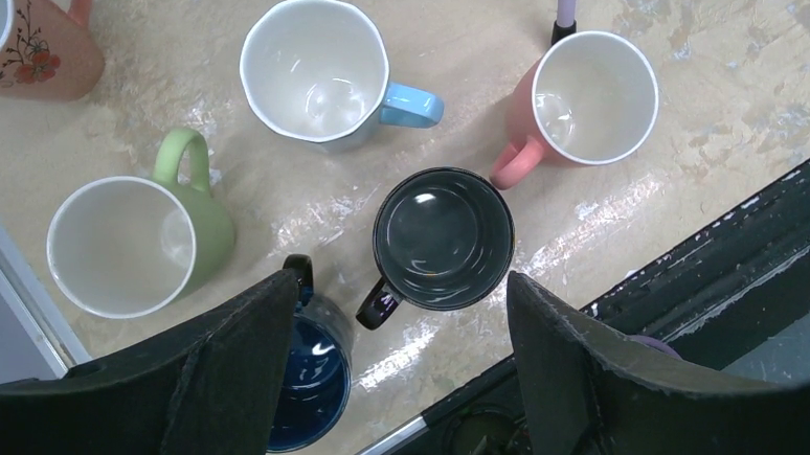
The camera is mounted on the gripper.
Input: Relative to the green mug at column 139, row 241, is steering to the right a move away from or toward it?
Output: away from
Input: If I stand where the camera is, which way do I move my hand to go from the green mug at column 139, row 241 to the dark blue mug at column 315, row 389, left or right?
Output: right
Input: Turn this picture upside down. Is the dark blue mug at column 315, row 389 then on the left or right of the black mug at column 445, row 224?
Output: right
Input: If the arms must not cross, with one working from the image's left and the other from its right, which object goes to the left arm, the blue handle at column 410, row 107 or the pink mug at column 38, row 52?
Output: the pink mug
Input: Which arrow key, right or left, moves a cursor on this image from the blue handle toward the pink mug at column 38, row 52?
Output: left
